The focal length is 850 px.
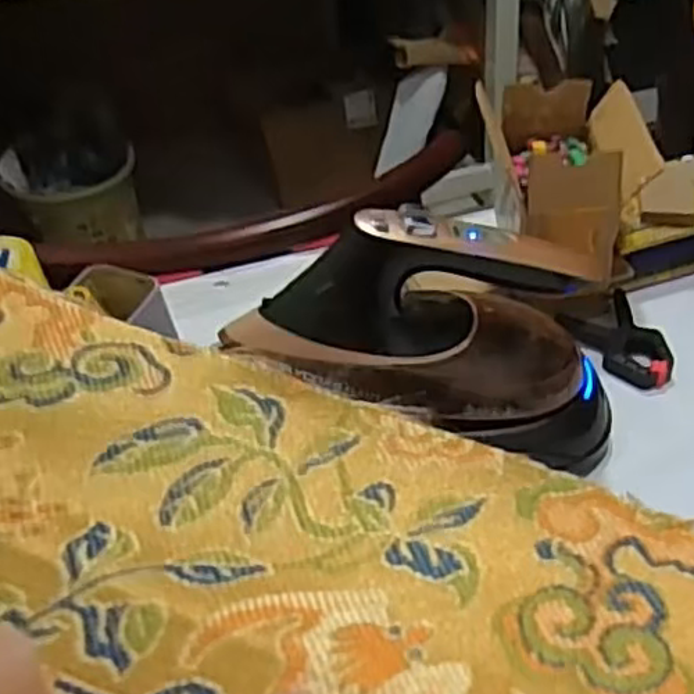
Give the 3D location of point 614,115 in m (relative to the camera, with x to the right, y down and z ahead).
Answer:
(0.221, -0.188, 0.711)

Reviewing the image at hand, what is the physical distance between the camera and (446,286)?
743 mm

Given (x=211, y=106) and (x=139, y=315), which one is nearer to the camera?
(x=139, y=315)

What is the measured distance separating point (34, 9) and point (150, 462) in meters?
2.19

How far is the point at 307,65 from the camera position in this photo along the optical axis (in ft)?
7.93

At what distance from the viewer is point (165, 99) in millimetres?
2344

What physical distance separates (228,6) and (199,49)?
0.12 metres

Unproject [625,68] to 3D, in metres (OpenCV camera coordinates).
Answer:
(0.704, -0.692, 2.188)

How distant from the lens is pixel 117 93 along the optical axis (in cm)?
227.6

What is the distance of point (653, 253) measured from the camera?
778mm

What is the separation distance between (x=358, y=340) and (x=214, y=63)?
192.3 cm

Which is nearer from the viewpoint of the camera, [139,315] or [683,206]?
[139,315]

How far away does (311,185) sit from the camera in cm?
223.7

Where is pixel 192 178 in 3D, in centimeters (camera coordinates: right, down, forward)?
(-38.0, -42.0, 246.7)

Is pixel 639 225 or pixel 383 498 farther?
pixel 639 225

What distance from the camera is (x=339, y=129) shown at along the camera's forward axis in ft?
7.22

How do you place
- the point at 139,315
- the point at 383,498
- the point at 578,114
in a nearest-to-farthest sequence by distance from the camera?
1. the point at 383,498
2. the point at 139,315
3. the point at 578,114

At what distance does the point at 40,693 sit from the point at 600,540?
5.5 cm

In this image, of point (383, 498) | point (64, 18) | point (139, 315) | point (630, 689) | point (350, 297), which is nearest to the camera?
point (630, 689)

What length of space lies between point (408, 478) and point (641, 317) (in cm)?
69.9

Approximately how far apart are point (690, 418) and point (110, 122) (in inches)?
75.18

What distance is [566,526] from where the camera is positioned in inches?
3.52

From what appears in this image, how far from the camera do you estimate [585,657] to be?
0.08 m
